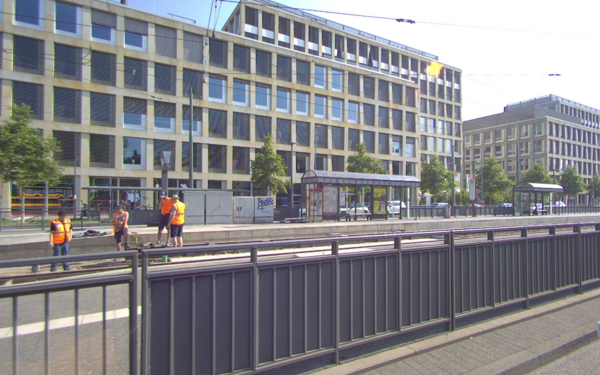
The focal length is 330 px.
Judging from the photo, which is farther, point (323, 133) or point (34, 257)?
point (323, 133)

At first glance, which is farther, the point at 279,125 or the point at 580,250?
the point at 279,125

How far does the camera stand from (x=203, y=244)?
38.1 ft

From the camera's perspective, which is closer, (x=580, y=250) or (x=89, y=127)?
(x=580, y=250)

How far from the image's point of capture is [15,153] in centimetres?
2102

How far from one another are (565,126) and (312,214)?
283 ft

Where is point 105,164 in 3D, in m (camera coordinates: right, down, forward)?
(-18.02, -2.03, 30.12)

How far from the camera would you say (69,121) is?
28818mm

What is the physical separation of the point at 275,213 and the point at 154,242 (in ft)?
30.0

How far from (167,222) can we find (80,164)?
966 inches

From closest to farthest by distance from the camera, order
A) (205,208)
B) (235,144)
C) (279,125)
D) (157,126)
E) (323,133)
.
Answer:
1. (205,208)
2. (157,126)
3. (235,144)
4. (279,125)
5. (323,133)

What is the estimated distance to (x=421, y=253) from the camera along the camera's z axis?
23.8ft

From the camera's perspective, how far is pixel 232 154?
1439 inches

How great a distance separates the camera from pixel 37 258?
33.3 feet

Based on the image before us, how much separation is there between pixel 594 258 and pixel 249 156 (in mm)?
34256

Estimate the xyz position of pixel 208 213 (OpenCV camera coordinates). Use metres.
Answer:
(-4.79, 1.31, 17.03)

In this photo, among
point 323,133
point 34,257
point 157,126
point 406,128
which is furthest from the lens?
point 406,128

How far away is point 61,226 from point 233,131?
1130 inches

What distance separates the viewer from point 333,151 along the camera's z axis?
43.6 metres

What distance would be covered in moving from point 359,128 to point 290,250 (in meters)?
38.3

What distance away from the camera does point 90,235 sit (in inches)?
424

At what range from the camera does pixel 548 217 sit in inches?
1048

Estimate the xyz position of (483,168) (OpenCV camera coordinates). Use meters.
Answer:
(27.66, -2.67, 50.01)
